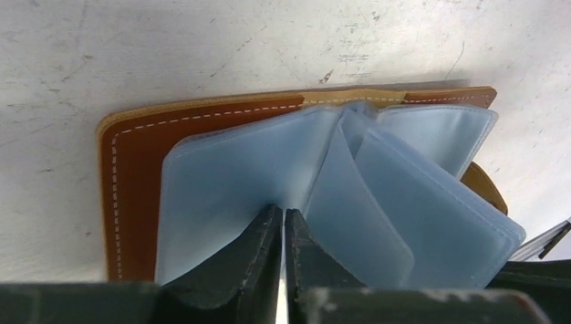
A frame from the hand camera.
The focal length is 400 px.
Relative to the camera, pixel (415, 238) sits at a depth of 0.119 m.
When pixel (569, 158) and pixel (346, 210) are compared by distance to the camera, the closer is pixel (346, 210).
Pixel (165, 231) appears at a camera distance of 0.116 m.
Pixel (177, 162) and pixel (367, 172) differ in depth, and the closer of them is pixel (177, 162).
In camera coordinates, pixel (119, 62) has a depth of 0.086 m.
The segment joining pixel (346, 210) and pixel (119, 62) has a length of 0.081 m.
